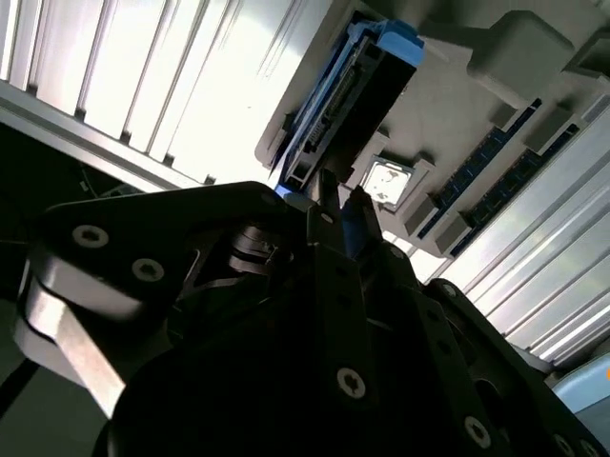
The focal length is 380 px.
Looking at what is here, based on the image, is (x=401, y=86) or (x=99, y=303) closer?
(x=99, y=303)

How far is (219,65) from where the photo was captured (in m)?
0.288

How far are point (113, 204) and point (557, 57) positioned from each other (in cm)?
16.7

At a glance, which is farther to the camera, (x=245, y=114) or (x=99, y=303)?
(x=245, y=114)

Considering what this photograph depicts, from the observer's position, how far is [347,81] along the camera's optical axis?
0.146m

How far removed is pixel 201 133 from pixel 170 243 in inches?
10.12

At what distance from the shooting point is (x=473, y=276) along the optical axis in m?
0.382

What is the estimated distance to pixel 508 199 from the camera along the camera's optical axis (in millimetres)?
299

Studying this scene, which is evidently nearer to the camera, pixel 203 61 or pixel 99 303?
pixel 99 303

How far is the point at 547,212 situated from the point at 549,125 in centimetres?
9.4

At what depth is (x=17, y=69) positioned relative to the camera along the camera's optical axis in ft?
0.969

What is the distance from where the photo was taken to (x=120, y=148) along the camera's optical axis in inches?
12.78

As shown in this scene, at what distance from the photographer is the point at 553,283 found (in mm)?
380

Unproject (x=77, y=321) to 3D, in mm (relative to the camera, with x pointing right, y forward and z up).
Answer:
(-41, 68, -17)

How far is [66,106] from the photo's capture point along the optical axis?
0.309 meters

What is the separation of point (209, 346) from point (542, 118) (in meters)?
0.320

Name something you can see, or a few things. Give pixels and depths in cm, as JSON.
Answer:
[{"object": "disk", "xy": [358, 89], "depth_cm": 14.7}]

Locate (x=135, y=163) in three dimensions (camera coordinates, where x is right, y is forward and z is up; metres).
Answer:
(-0.149, 0.332, 0.056)
